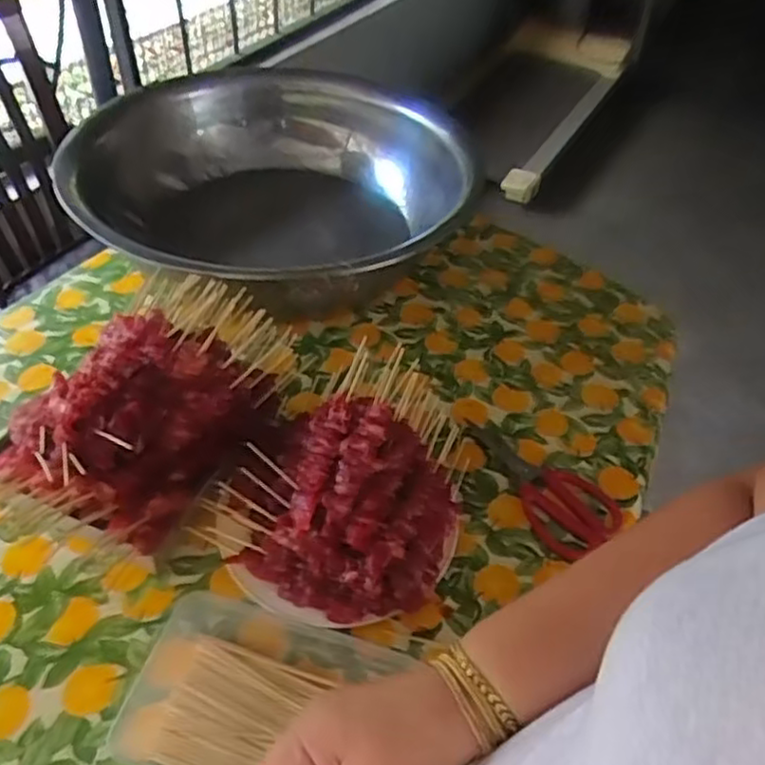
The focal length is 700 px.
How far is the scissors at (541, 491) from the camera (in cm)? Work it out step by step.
Edges: (469, 422), (595, 548)
Physical span across the view ≈ 20.9 cm
Apparent span = √((595 - 469)² + (548 - 422)²) = 178 px
Depth = focal length · physical span / apparent span = 700 · 20.9 / 178 = 82.2 cm
